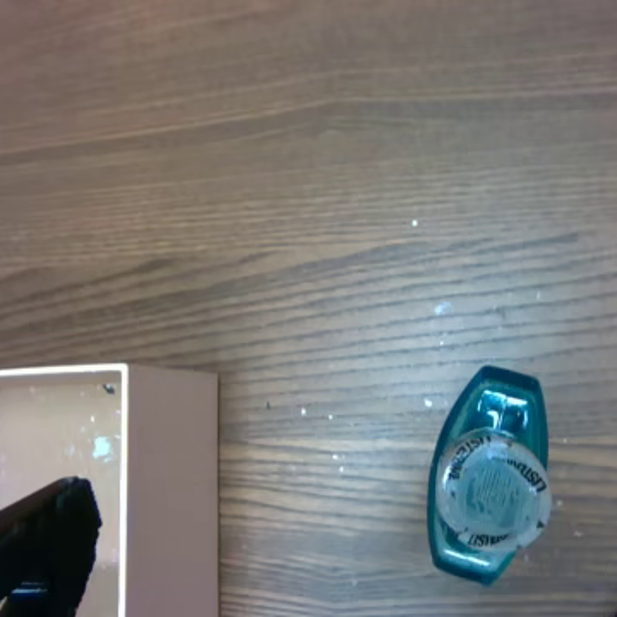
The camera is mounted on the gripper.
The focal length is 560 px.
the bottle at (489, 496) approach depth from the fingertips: 6.3 centimetres
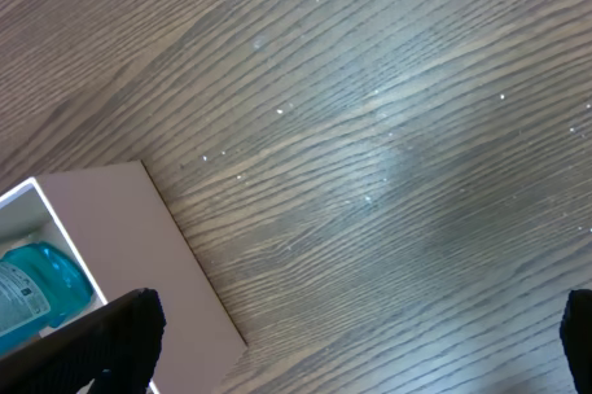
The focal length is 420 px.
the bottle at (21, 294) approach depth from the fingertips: 17.9 centimetres
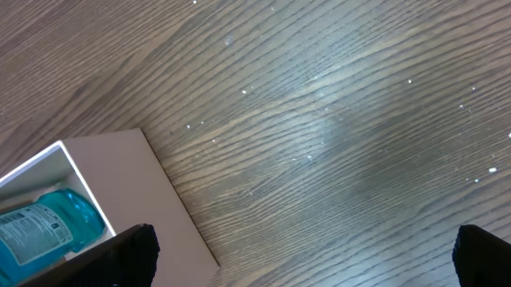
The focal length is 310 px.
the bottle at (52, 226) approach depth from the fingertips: 18.1 centimetres
